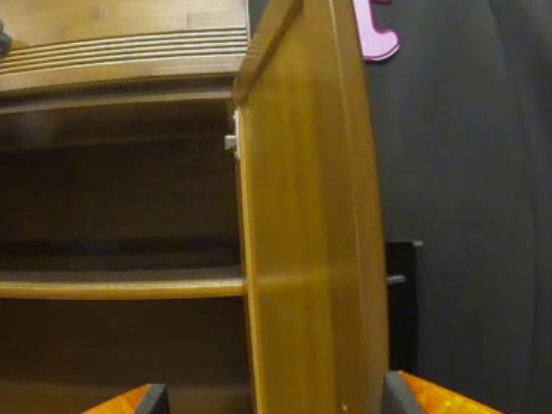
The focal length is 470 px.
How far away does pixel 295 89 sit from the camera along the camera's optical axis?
0.25m

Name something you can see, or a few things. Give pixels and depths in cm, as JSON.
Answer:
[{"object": "shelf", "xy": [42, 284], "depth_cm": 43.4}, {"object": "lone wooden shoe cabinet", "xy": [56, 52], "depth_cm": 43.4}]

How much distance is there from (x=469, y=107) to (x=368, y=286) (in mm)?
975

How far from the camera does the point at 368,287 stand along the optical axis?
17.1cm

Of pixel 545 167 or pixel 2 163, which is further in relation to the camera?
pixel 545 167

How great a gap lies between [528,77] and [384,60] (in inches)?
14.64

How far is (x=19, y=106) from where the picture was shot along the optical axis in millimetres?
438

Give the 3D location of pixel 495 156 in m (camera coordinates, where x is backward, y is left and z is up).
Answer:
(-0.982, -0.518, 0.130)

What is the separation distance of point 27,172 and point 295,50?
69.9 centimetres

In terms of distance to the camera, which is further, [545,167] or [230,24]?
[545,167]

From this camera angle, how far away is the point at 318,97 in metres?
0.21

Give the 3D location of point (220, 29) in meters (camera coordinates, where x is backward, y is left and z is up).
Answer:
(-0.456, 0.059, 0.217)

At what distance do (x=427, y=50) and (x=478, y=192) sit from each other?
0.40 meters

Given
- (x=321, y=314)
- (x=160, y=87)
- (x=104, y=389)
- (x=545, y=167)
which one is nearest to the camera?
(x=321, y=314)

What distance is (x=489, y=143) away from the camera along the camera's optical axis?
985mm

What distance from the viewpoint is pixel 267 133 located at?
0.34m

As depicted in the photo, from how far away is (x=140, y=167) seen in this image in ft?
2.56

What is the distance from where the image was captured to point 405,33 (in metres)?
1.01
